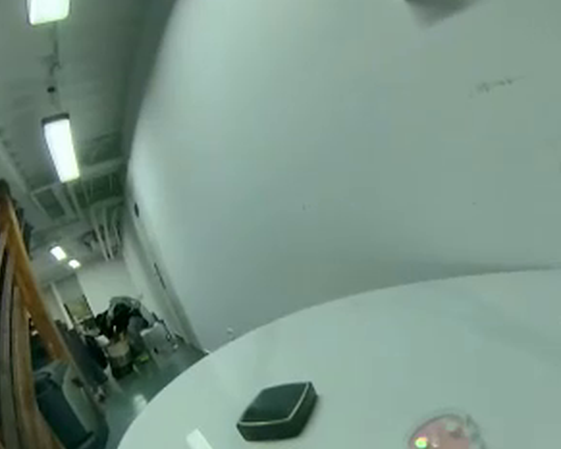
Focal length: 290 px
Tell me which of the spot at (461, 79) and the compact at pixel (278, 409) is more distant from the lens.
The spot at (461, 79) is farther.
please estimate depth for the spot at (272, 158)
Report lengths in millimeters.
It's 939 mm away.
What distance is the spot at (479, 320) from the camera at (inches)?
The camera is 10.8 in from the spot at (479, 320).
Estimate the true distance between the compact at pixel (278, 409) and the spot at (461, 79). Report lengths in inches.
I'd say 21.7 in.
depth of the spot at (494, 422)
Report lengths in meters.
Estimated at 0.125 m.
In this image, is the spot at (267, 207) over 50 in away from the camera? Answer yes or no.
No
